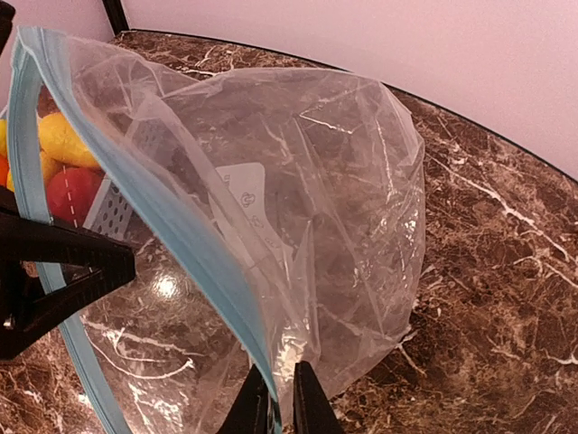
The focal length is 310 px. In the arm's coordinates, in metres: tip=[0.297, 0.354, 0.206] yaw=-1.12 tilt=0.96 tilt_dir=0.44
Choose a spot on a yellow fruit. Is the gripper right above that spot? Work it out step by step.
Yellow fruit: at (63, 145)
Spot straight below the gripper: (278, 376)
Error right in the image: about -0.225 m
Error up in the image: about 0.193 m
Image right, in the arm's axes = (cos(yaw), sin(yaw)) = (cos(-1.12), sin(-1.12)) = (0.436, -0.900)
Image up, in the arm's axes = (-sin(yaw), cos(yaw)) = (0.900, 0.436)
Move = error right * image right + error up * image up = -0.225 * (0.436, -0.900) + 0.193 * (0.900, 0.436) = (0.076, 0.287) m
Target = tip + move = (0.297, 0.354) + (0.076, 0.287) = (0.373, 0.641) m
Distance to move = sqrt(0.076^2 + 0.287^2) = 0.297 m
Lined up (within 0.02 m)? 0.297 >= 0.02, so no
